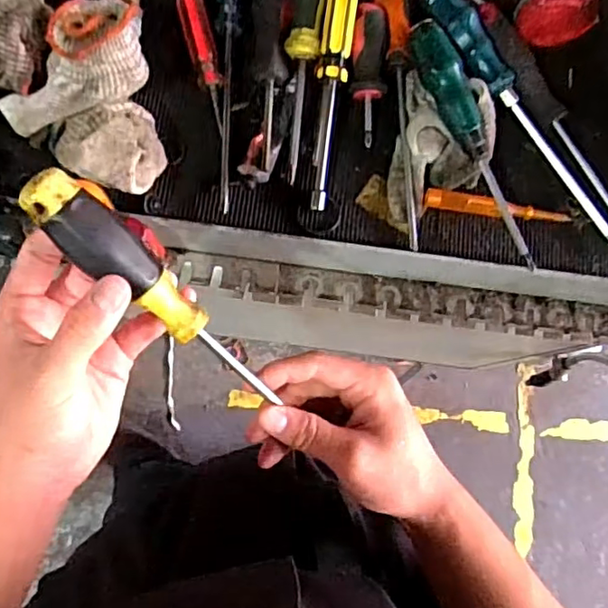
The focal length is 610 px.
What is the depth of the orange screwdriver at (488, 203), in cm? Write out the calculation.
Edge pixels: (423, 198), (572, 218)
Real size across the line of sight ≈ 11.4 cm
Apparent size = sqrt((572 - 423)^2 + (218 - 198)^2) = 150 px
Distance = focal length * real size / apparent size = 610 * 11.4 / 150 = 46.4 cm
